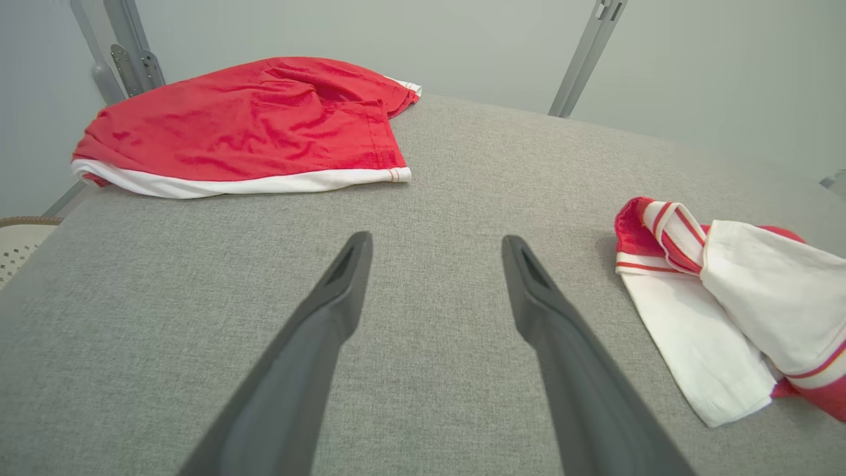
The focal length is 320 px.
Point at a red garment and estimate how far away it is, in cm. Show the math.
Position in the image: (244, 125)
Edge pixels: (83, 136), (388, 120)
Span in the image = √((388 - 83)² + (136 - 120)²) = 305 px
True span ≈ 28.1 cm
Distance from the camera = focal length × true span / span in the image = 320 × 28.1 / 305 = 29.5 cm
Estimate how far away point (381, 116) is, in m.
0.355
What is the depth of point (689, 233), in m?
0.236
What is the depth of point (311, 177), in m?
0.270
